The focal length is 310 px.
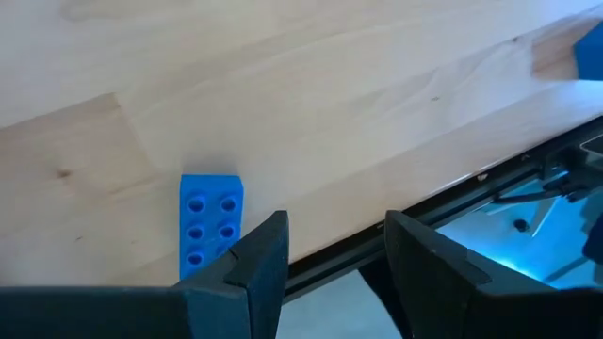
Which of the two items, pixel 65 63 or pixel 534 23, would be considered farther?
pixel 534 23

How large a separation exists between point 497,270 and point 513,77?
8.04 inches

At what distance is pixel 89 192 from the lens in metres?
0.158

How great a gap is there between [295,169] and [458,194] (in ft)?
0.449

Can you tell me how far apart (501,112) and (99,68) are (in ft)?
0.836

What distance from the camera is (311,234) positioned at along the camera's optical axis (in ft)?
0.701

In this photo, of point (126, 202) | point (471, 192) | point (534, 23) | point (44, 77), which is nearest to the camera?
point (44, 77)

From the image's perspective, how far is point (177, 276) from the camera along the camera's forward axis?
19.4cm

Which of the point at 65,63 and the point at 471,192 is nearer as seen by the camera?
the point at 65,63

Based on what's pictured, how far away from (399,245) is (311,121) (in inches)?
4.18

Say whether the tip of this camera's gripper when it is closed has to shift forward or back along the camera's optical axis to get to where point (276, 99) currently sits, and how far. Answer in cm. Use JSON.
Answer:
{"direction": "forward", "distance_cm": 5.9}

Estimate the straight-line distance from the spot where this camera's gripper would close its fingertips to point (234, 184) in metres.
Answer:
0.077

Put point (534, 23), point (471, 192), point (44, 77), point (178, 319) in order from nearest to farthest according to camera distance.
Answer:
point (178, 319), point (44, 77), point (534, 23), point (471, 192)

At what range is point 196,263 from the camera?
17.2 cm

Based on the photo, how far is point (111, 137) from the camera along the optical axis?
0.151 meters

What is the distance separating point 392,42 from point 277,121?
8.1 centimetres

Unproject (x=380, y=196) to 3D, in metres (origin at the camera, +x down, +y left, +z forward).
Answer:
(0.017, -0.055, 0.220)

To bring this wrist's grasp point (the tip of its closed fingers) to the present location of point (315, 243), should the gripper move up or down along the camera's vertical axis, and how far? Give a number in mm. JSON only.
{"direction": "down", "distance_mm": 31}

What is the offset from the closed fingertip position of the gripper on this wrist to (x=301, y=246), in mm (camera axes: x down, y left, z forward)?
(32, 11, 105)

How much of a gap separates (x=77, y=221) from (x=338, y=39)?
0.563 ft

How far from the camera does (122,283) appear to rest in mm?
185

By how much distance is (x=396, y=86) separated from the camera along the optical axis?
188 millimetres

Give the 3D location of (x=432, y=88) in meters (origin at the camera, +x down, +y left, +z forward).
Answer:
(-0.055, -0.084, 0.197)

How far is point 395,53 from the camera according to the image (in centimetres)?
18.0

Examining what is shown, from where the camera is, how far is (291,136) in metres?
0.180

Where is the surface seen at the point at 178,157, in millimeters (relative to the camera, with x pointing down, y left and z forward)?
(-8, 68, 165)

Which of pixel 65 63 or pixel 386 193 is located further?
pixel 386 193
